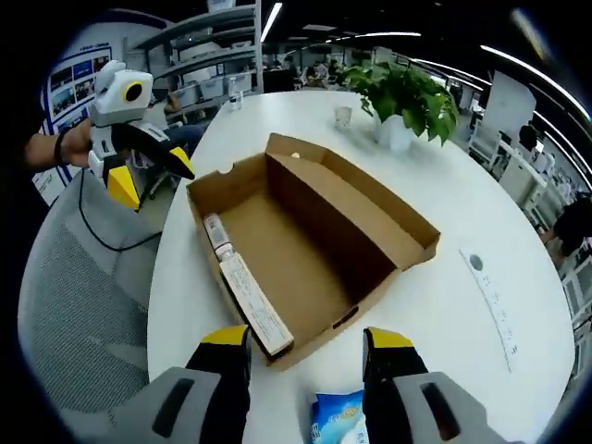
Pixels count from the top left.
Depth-wise, the spot at 214,98 exceeds the spot at 241,349 by 1.481 m.
The depth of the spot at 347,330 is 0.223 m.
A string stretched from the spot at 312,129 to the spot at 317,80 would measure 5.424 m.
The scene depth at the spot at 317,80 is 4.209 m.
